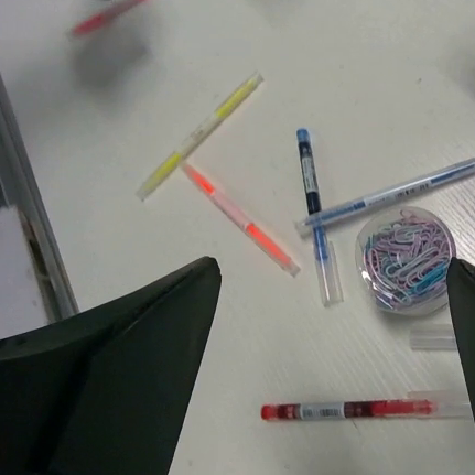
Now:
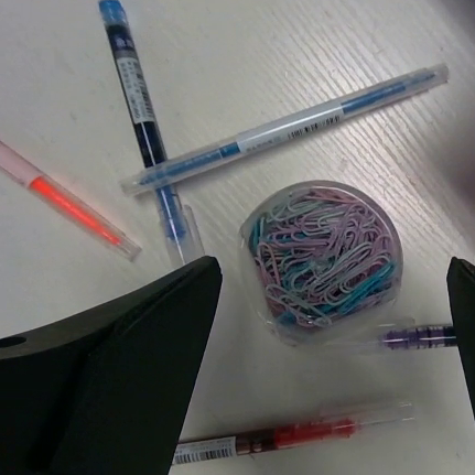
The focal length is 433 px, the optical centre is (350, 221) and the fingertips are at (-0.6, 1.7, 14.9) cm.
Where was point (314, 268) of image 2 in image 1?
[401, 263]
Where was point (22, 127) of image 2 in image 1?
[247, 198]
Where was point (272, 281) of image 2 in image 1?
[376, 272]
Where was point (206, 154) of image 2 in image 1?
[345, 207]
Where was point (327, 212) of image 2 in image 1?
[411, 229]
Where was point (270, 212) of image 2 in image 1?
[377, 231]
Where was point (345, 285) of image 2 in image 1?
[420, 274]
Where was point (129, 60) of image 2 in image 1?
[308, 158]
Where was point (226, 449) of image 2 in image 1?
[337, 409]
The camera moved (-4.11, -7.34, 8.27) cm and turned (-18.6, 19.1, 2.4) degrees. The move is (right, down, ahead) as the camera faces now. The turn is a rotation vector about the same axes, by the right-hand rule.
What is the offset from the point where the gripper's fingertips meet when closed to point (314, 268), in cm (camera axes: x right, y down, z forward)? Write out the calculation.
Same point in image 1: (401, 263)
Lens distortion: small
Corrected for the turn = (401, 263) rotated by (18.6, -19.1, -2.4) degrees = (252, 120)
Shift in y = 120 - 268 = -148 px
Pixels from centre = 120 - 221 = -101 px
Depth = (focal length * move down - pixels from centre * move ahead) / shift = (433 * (-7.34) - (-101) * 8.27) / (-148) = (-3178.22 - (-835.27)) / (-148) = -2342.95 / (-148) = 15.8 cm
Right of the camera = (x - centre x) * depth / focal length = (314 - 350) * 15.8 / 433 = -1.3 cm
Down from the camera = (y - centre y) * depth / focal length = (268 - 221) * 15.8 / 433 = 1.7 cm
From the fingertips = (right, down, depth) - fingertips = (-1.3, 1.7, 15.8) - (-0.6, 1.7, 14.9) = (-0.7, 0.0, 0.9) cm
Is that point where the fingertips would close? yes
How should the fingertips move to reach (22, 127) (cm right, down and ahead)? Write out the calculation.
Same point in image 1: (247, 198)
Lens distortion: small
Corrected for the turn = (247, 198) rotated by (18.6, -19.1, -2.4) degrees = (52, 41)
Shift in y = 41 - 127 = -86 px
Pixels from centre = 41 - 221 = -180 px
Depth = (focal length * move down - pixels from centre * move ahead) / shift = (433 * (-7.34) - (-180) * 8.27) / (-86) = (-3178.22 - (-1488.6)) / (-86) = -1689.62 / (-86) = 19.6 cm
Right of the camera ~ -15.1 cm
Down from the camera ~ -4.3 cm
From the fingertips = (right, down, depth) - fingertips = (-15.1, -4.3, 19.6) - (-0.6, 1.7, 14.9) = (-14.5, -6.0, 4.7) cm
Is that point where the fingertips would close? no
